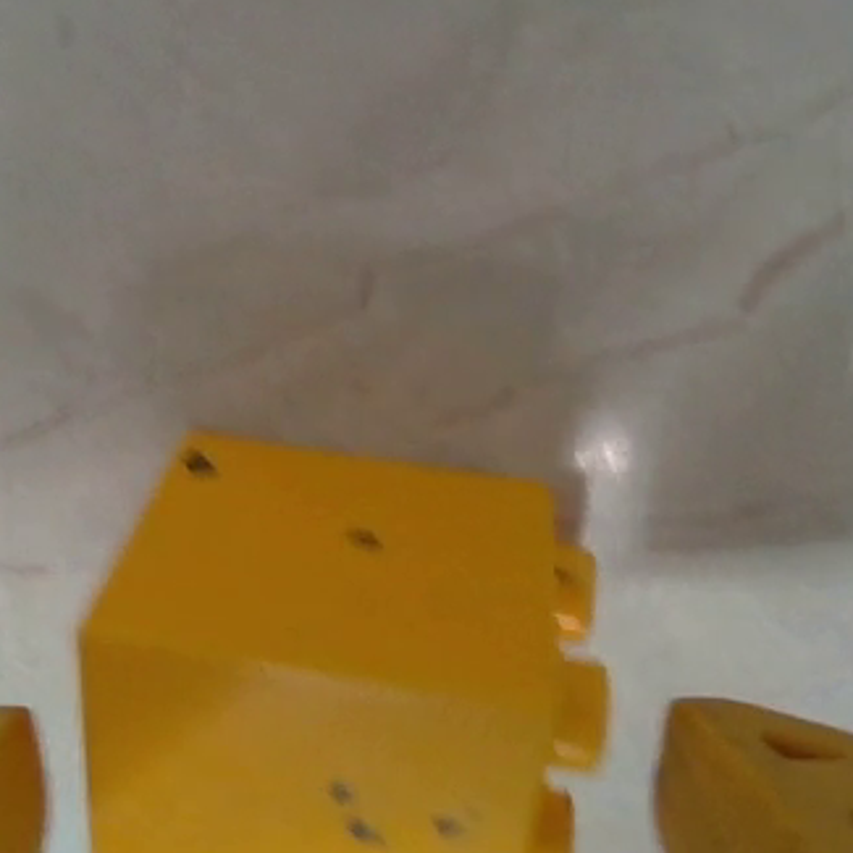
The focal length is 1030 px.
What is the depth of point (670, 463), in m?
0.102
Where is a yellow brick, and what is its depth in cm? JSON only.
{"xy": [321, 723], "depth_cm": 8.1}
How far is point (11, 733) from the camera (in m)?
0.085
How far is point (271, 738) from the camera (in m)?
0.083
